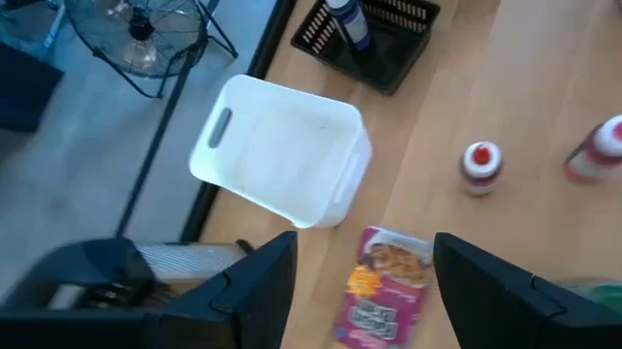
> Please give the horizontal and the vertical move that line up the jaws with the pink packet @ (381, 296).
Right: 4 cm, then down: 16 cm
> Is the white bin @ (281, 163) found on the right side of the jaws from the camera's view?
No
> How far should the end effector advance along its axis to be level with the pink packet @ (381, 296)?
18 cm
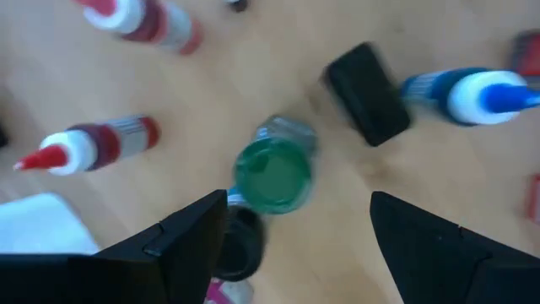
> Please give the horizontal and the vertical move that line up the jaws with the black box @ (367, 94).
Right: 4 cm, then up: 3 cm
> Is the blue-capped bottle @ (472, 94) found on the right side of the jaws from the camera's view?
Yes
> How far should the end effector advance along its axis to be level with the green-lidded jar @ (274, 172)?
4 cm
